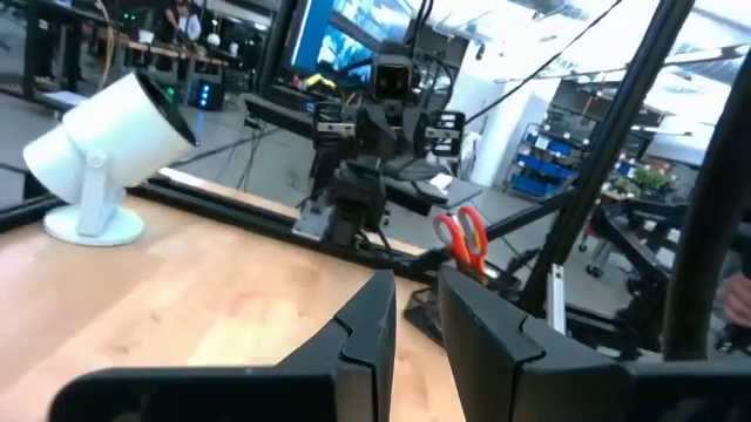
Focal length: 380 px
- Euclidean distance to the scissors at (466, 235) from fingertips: 44 cm
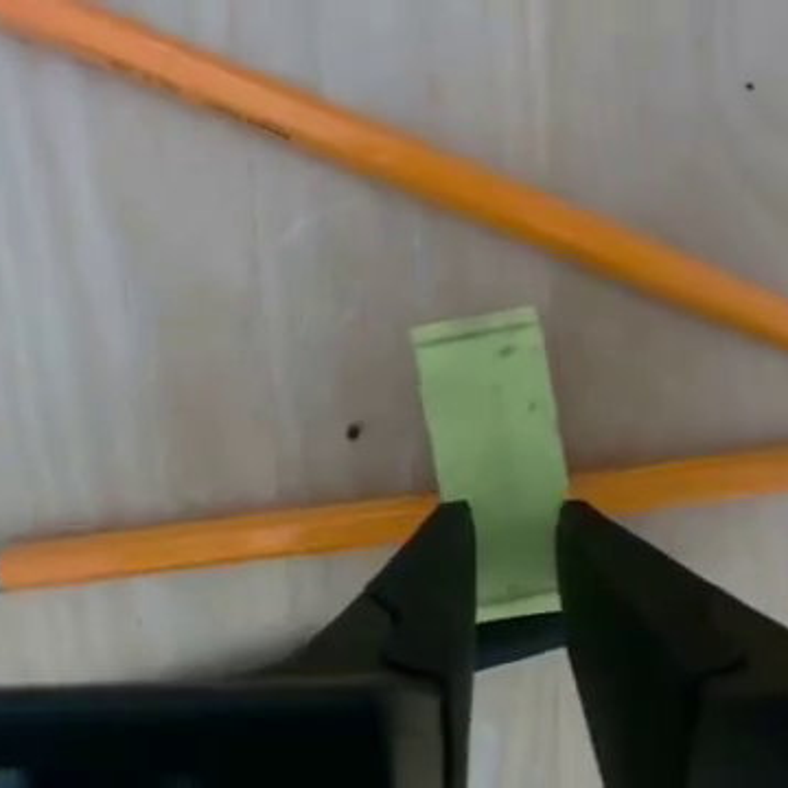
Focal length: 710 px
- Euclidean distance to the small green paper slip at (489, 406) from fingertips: 2 cm
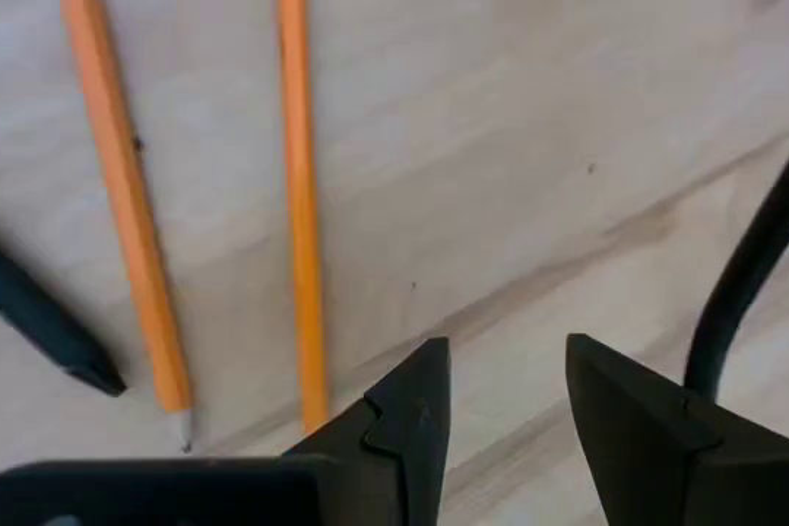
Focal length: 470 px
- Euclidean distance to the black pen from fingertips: 11 cm
